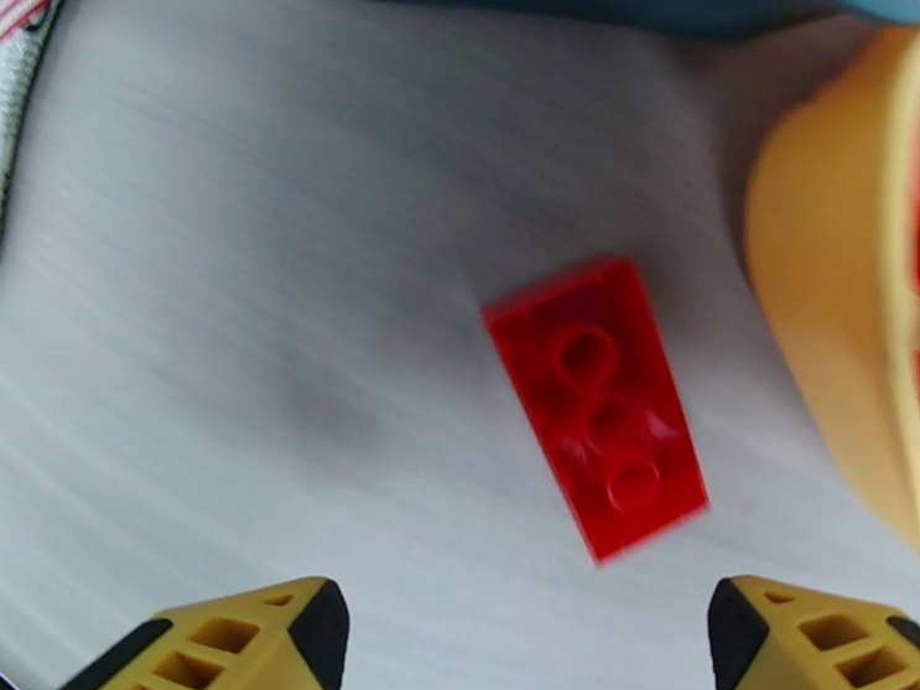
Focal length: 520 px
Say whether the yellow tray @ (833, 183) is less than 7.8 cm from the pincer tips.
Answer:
no
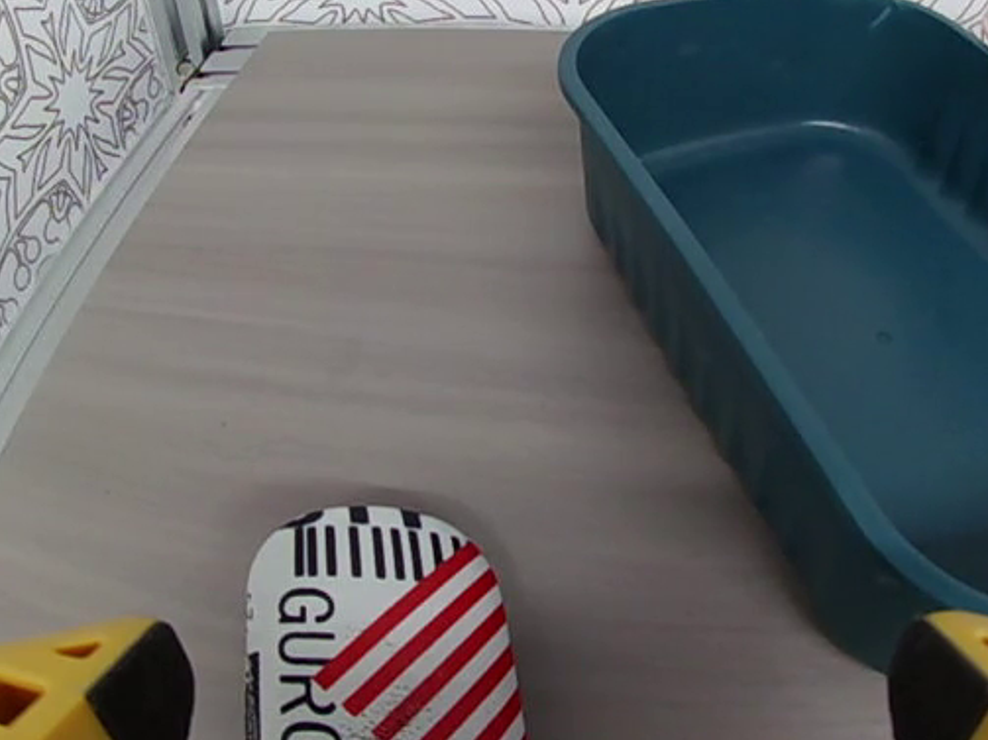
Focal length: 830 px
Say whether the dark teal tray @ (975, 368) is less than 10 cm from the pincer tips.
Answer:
no
